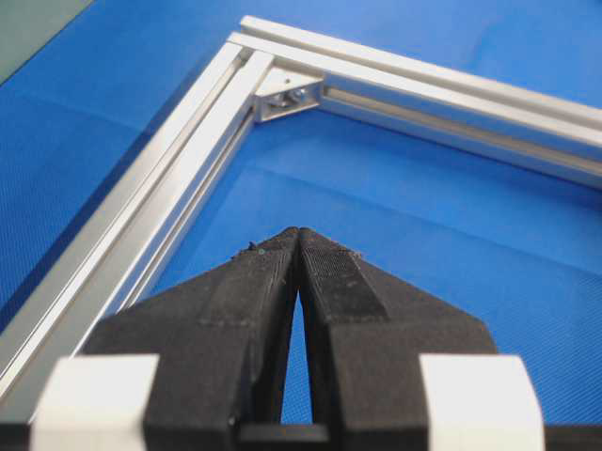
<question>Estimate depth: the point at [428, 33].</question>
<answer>about 39.7 cm</answer>
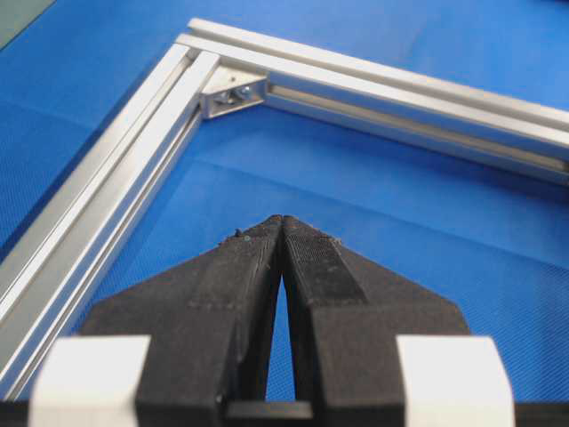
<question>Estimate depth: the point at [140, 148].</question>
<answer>about 27.8 cm</answer>
